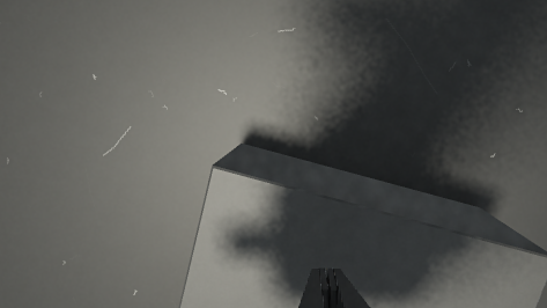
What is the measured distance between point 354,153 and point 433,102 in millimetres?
49

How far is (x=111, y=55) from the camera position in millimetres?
228

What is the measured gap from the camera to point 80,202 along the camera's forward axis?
24.1 cm

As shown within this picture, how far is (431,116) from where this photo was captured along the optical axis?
21.9 cm

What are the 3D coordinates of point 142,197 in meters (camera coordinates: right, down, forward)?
(-0.073, 0.024, 0.238)

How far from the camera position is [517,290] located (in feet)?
0.507

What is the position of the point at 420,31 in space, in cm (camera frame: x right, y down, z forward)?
(7.5, -6.2, 21.3)

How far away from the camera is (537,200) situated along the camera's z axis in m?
0.220

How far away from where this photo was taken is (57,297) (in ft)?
0.822

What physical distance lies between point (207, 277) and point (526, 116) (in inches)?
7.09

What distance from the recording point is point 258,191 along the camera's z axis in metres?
0.157

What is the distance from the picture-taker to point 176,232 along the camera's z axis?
0.239 m

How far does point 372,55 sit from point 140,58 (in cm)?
12.2
